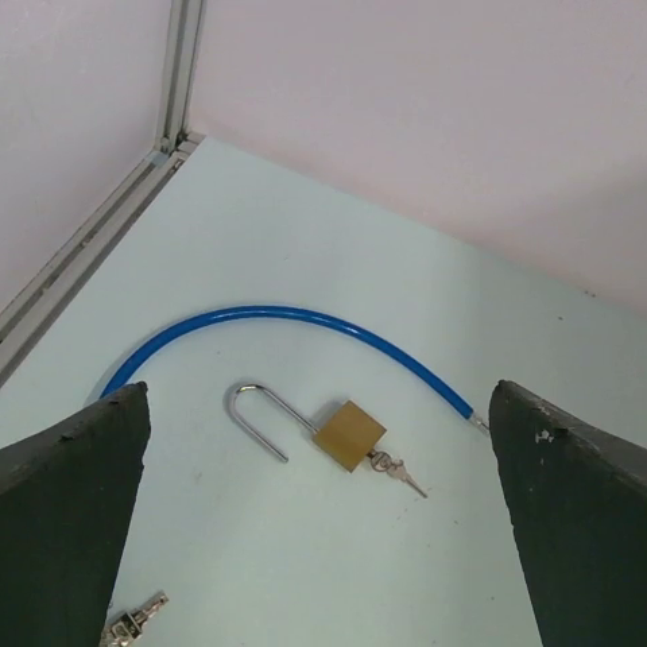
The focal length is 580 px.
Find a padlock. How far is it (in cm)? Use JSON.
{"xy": [351, 434], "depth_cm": 51.3}
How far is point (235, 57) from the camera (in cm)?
70.9
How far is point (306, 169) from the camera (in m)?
0.789
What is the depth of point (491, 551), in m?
0.498
